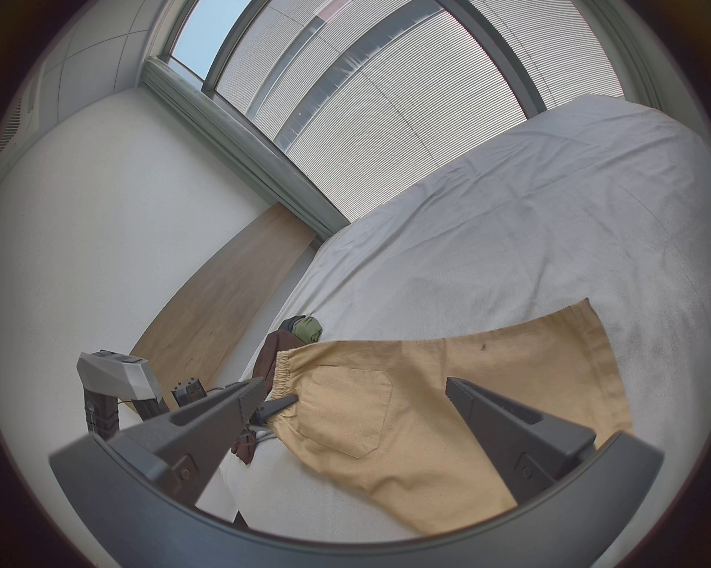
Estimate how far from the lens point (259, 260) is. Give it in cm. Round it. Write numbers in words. one hundred eight centimetres
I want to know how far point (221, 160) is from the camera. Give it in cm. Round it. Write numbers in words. one hundred twelve centimetres
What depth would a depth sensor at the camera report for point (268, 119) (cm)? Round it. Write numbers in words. ninety-nine centimetres
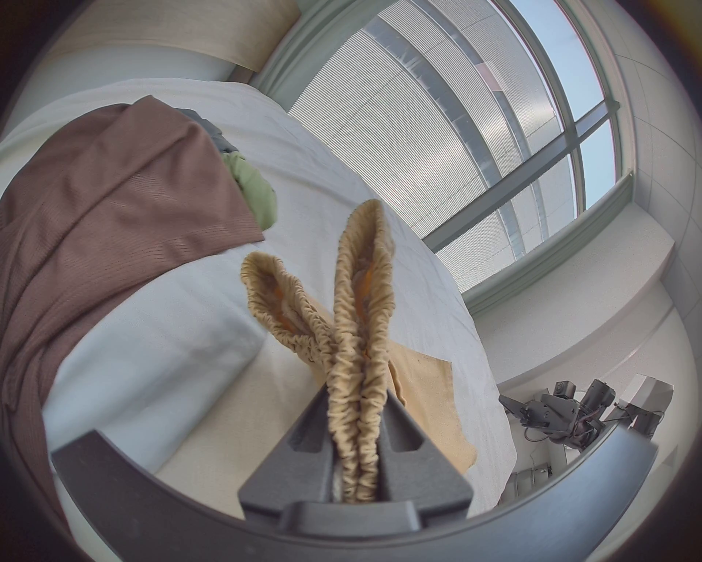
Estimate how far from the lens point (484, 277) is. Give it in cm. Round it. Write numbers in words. one hundred sixty-three centimetres
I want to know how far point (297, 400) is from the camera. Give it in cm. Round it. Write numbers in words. sixteen centimetres
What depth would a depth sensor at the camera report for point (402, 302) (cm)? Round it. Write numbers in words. forty-four centimetres
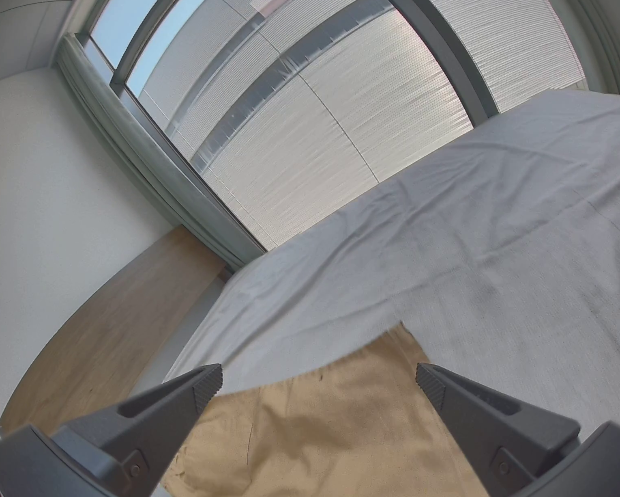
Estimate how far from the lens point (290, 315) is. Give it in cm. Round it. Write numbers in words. forty-seven centimetres
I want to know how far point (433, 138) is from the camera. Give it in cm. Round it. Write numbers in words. eighty-two centimetres
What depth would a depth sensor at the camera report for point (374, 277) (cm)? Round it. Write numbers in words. thirty-eight centimetres
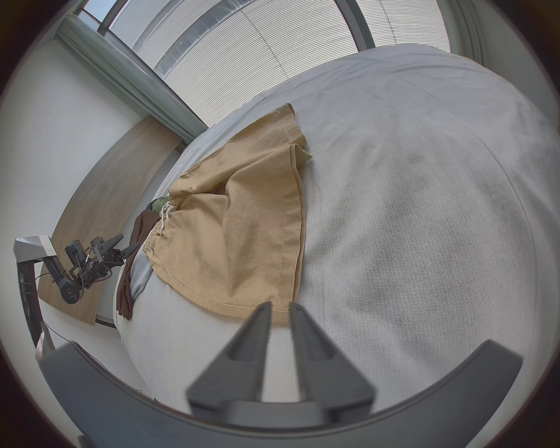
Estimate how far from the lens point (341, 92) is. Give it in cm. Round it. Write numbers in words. twenty-seven centimetres
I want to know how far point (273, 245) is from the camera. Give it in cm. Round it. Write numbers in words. sixteen centimetres
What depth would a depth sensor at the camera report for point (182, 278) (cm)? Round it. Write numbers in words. twenty-four centimetres
